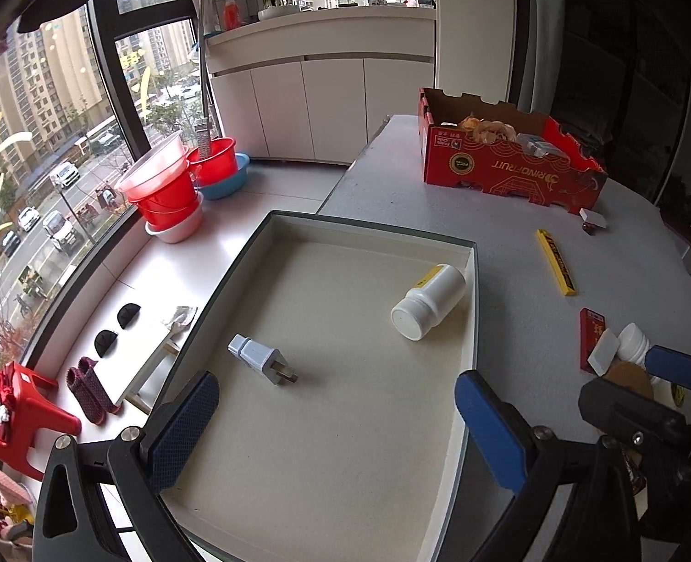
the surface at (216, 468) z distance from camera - 15.4 centimeters
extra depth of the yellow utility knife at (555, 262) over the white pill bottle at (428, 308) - 5.9 centimeters
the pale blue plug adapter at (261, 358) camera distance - 17.6 centimeters
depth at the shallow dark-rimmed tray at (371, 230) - 26.1 centimeters
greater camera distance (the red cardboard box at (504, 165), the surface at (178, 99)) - the surface at (178, 99)
